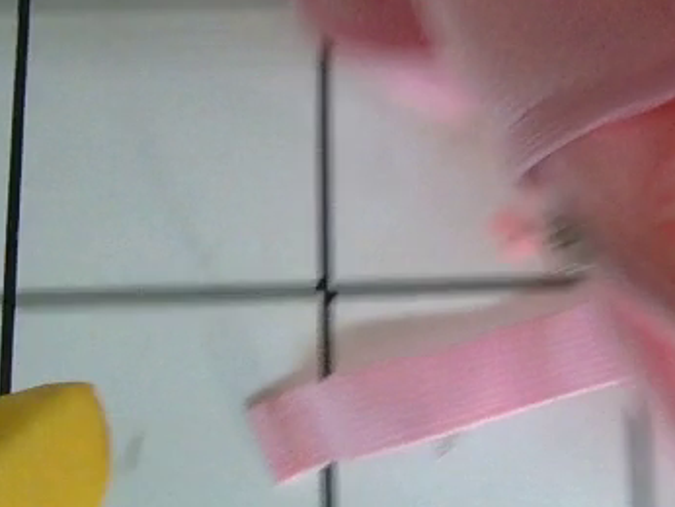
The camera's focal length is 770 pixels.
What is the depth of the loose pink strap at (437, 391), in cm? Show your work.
Actual size ≈ 2.6 cm
Edges: (426, 353), (449, 433)
Apparent size = √((449 - 426)² + (433 - 353)²) = 83 px
Depth = focal length · actual size / apparent size = 770 · 2.6 / 83 = 24.1 cm
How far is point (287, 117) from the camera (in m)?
0.255
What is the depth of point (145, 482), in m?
0.236
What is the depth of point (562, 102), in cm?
18.8
